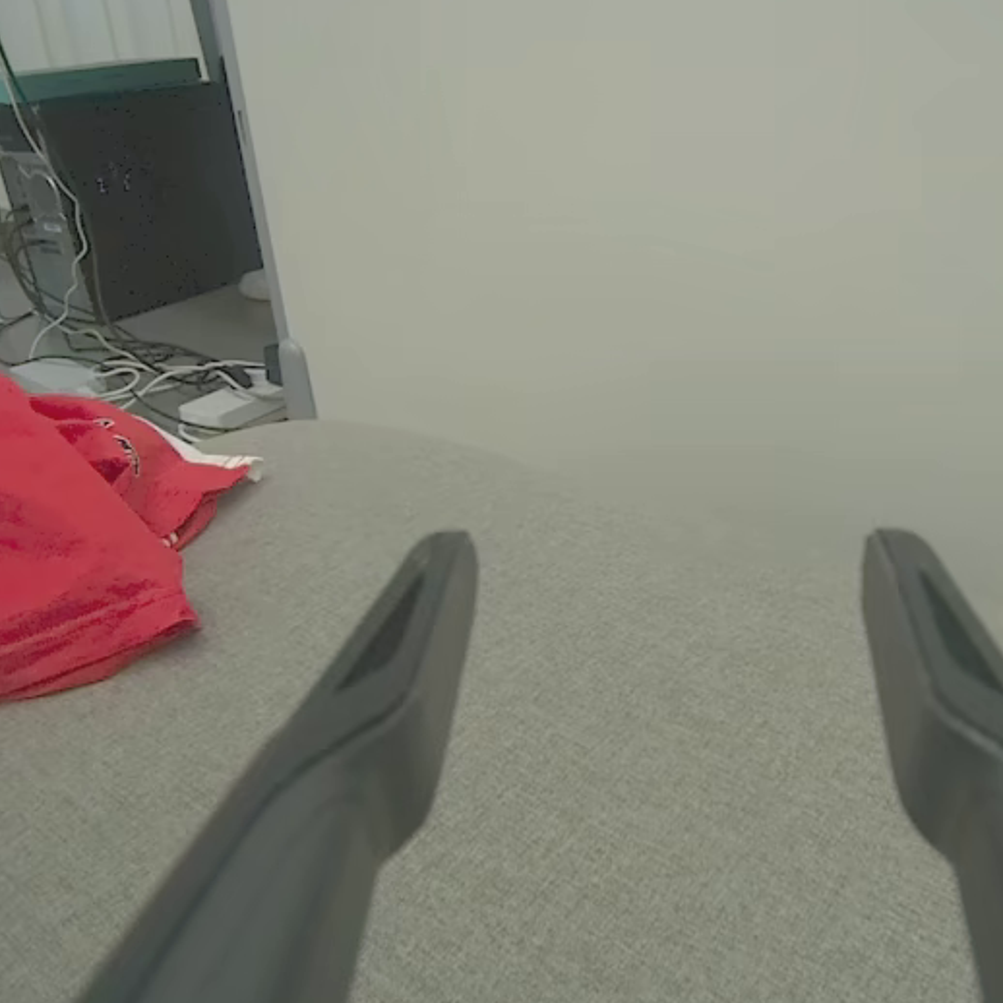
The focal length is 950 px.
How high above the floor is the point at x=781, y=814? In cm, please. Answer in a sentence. Measured up from the floor, the point at x=781, y=814 is at 0.0 centimeters.
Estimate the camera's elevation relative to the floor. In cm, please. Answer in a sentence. The camera is 23.1 centimeters above the floor.
